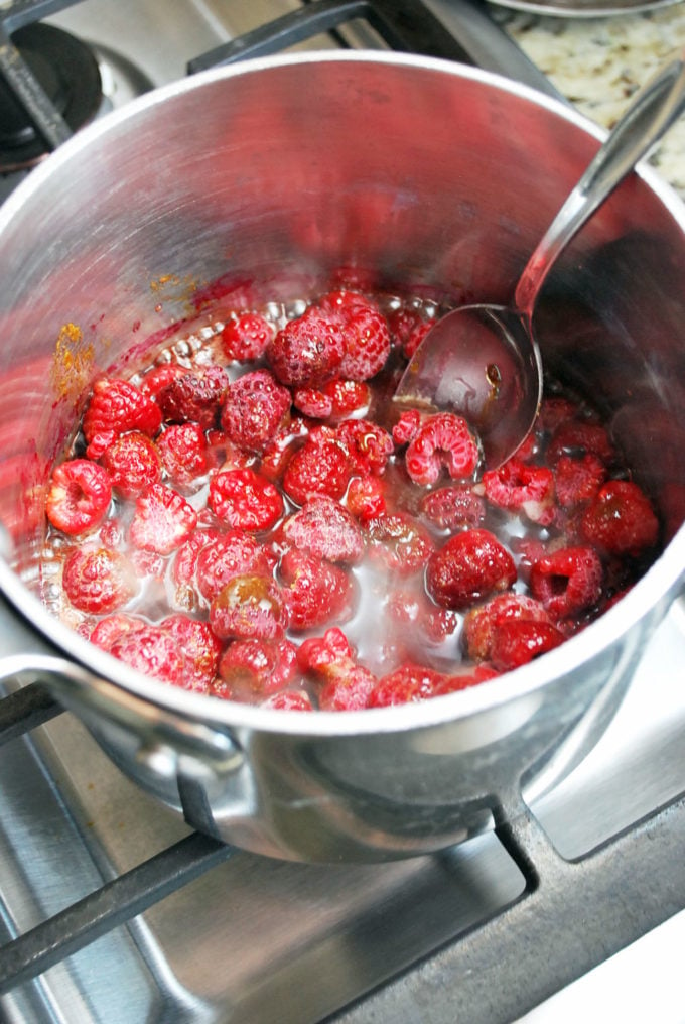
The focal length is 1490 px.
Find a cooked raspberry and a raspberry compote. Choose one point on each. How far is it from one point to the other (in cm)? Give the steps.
Cooked raspberry: at (469, 569), depth: about 35.8 cm
Raspberry compote: at (329, 519), depth: about 36.6 cm
Offset across the image: about 3.6 cm
Depth offset = 36.6 - 35.8 = 0.8 cm
Total distance = sqrt(offset across the image^2 + depth offset^2) = sqrt(3.6^2 + 0.8^2) = 3.7 cm
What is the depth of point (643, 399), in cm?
36.9
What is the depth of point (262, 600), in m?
0.349
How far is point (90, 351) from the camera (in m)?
0.383
